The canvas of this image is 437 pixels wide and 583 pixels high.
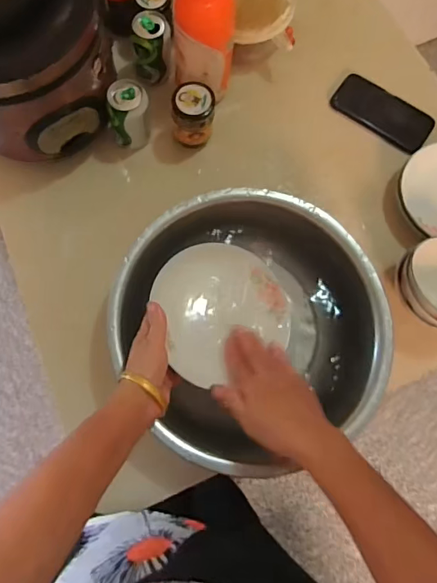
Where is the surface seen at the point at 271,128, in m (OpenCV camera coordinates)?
(0.093, -0.293, 0.751)

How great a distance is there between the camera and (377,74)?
72.7 cm

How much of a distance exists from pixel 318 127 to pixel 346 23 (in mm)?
194

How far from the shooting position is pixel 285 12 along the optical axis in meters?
0.667

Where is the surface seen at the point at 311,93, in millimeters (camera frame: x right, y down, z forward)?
(161, -347, 733)

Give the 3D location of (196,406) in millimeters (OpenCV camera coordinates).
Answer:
(-33, 139, 602)

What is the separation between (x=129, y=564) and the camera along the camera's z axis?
44.1cm

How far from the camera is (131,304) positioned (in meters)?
0.567

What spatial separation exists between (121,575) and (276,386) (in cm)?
21.7

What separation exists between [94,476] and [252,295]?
27.6 cm

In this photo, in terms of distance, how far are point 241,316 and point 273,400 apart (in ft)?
0.429

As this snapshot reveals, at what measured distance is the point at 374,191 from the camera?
2.358 ft

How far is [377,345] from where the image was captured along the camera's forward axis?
58.0cm

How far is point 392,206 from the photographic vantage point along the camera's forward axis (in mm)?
696

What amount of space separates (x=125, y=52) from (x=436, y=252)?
58.0 cm

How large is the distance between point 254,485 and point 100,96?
0.973m

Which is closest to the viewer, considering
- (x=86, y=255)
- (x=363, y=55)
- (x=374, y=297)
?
(x=374, y=297)

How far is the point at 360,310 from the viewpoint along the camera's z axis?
598mm

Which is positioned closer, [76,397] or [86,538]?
[86,538]

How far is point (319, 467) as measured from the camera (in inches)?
17.37

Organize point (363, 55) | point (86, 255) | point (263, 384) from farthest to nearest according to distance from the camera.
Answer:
1. point (363, 55)
2. point (86, 255)
3. point (263, 384)

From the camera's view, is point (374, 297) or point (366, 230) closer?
point (374, 297)
